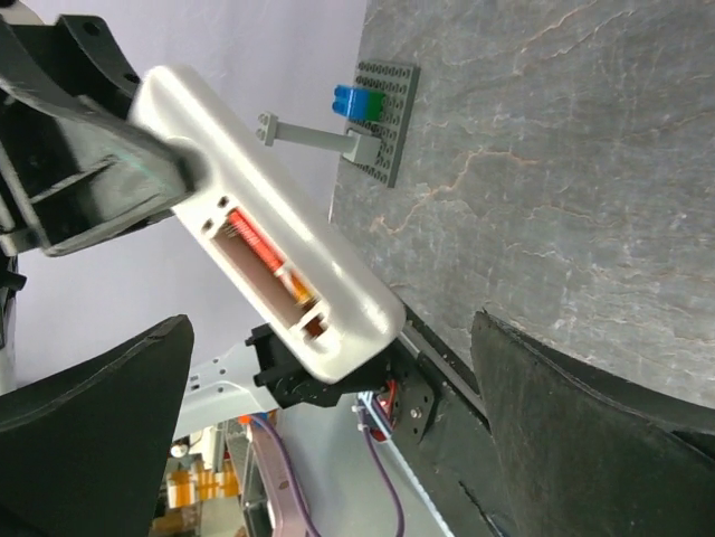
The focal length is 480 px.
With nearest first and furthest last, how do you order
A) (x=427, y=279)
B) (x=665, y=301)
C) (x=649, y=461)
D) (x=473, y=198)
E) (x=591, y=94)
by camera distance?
(x=649, y=461) → (x=665, y=301) → (x=591, y=94) → (x=473, y=198) → (x=427, y=279)

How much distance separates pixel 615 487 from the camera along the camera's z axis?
0.07 m

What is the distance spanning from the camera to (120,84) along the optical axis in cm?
20.9

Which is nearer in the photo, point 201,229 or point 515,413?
point 515,413

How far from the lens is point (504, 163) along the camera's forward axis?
39.3cm

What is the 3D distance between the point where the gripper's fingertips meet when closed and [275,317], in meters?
0.04

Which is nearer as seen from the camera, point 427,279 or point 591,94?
point 591,94

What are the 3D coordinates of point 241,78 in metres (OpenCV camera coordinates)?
(-0.156, -0.255, 0.642)

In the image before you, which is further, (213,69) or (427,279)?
(213,69)

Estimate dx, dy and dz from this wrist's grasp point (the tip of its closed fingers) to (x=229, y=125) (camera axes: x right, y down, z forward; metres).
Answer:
(-0.036, -0.068, 0.019)

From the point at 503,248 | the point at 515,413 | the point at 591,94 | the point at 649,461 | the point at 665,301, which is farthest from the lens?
the point at 503,248

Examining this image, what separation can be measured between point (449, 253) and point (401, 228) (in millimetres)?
89

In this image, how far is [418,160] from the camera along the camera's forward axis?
1.642 ft

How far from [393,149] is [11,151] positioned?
39.2 centimetres

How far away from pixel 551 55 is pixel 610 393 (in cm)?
32.9

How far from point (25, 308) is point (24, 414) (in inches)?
28.07

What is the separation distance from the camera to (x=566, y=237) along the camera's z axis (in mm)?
340

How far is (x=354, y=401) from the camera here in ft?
2.04

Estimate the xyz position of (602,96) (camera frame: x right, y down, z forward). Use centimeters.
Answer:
(15.6, -11.0, 31.5)

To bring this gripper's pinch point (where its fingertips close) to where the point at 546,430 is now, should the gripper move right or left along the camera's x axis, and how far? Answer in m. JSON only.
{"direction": "right", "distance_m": 0.046}

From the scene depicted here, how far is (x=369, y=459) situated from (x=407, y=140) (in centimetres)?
37.9

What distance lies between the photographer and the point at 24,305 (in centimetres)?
64.9

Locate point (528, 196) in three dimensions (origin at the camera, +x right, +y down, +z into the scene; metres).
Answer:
(0.129, -0.054, 0.369)

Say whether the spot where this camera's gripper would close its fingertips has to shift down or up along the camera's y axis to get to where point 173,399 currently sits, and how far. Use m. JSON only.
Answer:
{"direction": "down", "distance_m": 0.018}

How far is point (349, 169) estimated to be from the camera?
0.65 m

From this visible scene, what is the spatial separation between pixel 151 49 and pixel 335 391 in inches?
18.46

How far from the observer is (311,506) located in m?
0.77
